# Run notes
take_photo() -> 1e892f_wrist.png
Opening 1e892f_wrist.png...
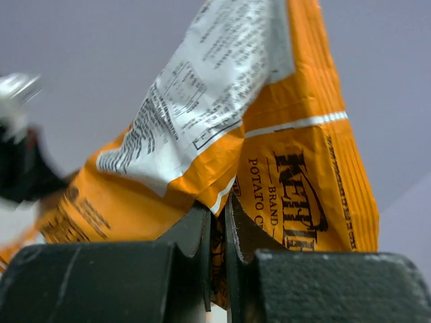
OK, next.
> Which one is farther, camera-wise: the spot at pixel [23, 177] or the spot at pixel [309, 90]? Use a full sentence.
Seen from the camera, of the spot at pixel [23, 177] and the spot at pixel [309, 90] the further one is the spot at pixel [23, 177].
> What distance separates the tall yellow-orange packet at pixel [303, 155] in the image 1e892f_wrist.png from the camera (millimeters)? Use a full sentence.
From where the picture was taken, the tall yellow-orange packet at pixel [303, 155] in the image 1e892f_wrist.png is about 125 millimetres away.
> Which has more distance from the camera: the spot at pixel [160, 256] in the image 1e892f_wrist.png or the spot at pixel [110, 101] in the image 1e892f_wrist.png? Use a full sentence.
When the spot at pixel [110, 101] in the image 1e892f_wrist.png and the spot at pixel [160, 256] in the image 1e892f_wrist.png are compared by camera distance, the farther is the spot at pixel [110, 101] in the image 1e892f_wrist.png.
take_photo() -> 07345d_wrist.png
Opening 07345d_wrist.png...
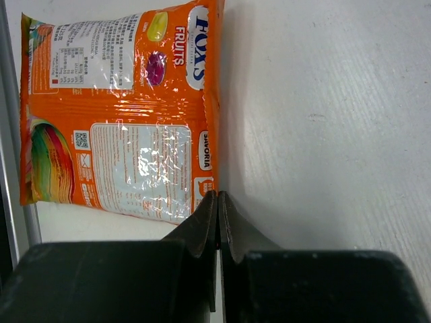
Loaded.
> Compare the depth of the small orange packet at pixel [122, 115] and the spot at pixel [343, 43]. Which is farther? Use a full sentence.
Of the small orange packet at pixel [122, 115] and the spot at pixel [343, 43], the one farther from the camera is the small orange packet at pixel [122, 115].
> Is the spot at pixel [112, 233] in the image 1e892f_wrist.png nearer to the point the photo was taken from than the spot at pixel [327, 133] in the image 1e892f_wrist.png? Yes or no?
no
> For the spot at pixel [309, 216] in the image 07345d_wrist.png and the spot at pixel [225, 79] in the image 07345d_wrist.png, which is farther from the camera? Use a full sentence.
Between the spot at pixel [225, 79] in the image 07345d_wrist.png and the spot at pixel [309, 216] in the image 07345d_wrist.png, the one that lies farther from the camera is the spot at pixel [225, 79] in the image 07345d_wrist.png.
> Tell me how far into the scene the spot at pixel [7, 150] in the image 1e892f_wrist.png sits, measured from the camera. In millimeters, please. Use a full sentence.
The camera is separated from the spot at pixel [7, 150] in the image 1e892f_wrist.png by 289 millimetres.
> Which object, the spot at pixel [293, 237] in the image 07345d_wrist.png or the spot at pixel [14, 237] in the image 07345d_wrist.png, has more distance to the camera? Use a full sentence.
Given the spot at pixel [293, 237] in the image 07345d_wrist.png and the spot at pixel [14, 237] in the image 07345d_wrist.png, the farther one from the lens is the spot at pixel [14, 237] in the image 07345d_wrist.png.
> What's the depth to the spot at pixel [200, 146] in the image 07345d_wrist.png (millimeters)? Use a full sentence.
From where the picture was taken, the spot at pixel [200, 146] in the image 07345d_wrist.png is about 137 millimetres away.
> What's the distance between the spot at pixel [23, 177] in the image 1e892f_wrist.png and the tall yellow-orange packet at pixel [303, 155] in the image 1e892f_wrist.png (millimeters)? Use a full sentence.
Measured point to point, the spot at pixel [23, 177] in the image 1e892f_wrist.png and the tall yellow-orange packet at pixel [303, 155] in the image 1e892f_wrist.png are 328 millimetres apart.
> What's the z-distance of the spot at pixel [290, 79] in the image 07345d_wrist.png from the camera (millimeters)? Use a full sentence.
Measured from the camera, the spot at pixel [290, 79] in the image 07345d_wrist.png is 137 millimetres away.
